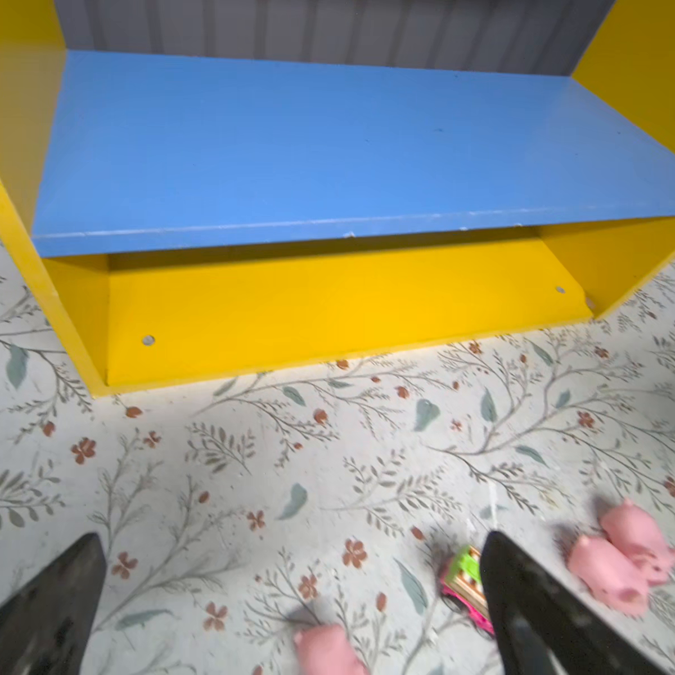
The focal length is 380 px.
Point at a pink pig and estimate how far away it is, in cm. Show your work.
Pixel: (615, 582)
Edges: (593, 595), (627, 558)
Apparent size = sqrt((627 - 593)**2 + (595 - 558)**2) = 50 px
Real size ~ 3.1 cm
Distance = focal length * real size / apparent size = 380 * 3.1 / 50 = 23.6 cm
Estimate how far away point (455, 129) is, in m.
0.298
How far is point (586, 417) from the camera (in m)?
0.337
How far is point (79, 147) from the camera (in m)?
0.221
